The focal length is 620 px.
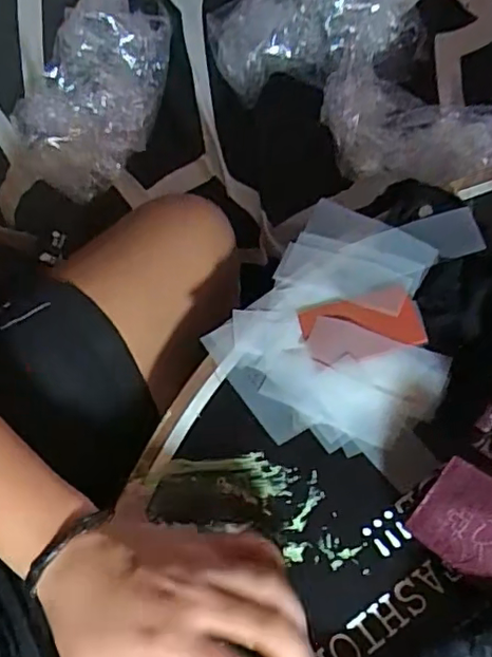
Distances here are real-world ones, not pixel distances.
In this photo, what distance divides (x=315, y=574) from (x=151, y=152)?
725 mm

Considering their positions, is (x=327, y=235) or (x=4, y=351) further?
(x=327, y=235)

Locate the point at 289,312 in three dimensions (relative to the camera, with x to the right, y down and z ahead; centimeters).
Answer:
(3.3, -1.1, 48.3)

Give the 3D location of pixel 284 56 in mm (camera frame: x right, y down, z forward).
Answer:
(53, -382, 942)

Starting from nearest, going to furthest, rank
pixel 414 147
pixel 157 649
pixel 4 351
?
pixel 157 649 → pixel 4 351 → pixel 414 147

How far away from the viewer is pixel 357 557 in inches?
15.59

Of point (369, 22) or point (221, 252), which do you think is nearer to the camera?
point (221, 252)

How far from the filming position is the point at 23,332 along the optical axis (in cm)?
47.5

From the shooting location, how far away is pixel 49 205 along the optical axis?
3.107ft

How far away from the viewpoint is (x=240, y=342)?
0.472 meters

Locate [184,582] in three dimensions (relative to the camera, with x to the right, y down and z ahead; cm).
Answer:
(-3.4, 13.8, 32.1)

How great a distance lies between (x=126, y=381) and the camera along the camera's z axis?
47.7cm

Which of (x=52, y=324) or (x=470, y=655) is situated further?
(x=52, y=324)

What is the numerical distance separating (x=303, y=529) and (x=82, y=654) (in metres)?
0.164

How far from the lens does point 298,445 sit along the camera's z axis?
17.15 inches

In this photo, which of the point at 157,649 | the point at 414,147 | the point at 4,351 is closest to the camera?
the point at 157,649

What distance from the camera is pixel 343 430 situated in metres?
0.438

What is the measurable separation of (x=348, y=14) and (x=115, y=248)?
1.966ft

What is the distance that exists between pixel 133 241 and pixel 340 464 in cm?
26.3

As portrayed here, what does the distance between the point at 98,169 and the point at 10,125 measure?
0.134 metres

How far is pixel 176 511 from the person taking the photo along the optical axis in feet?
1.347

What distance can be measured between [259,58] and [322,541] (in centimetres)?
75.7

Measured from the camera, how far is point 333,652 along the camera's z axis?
1.206 feet
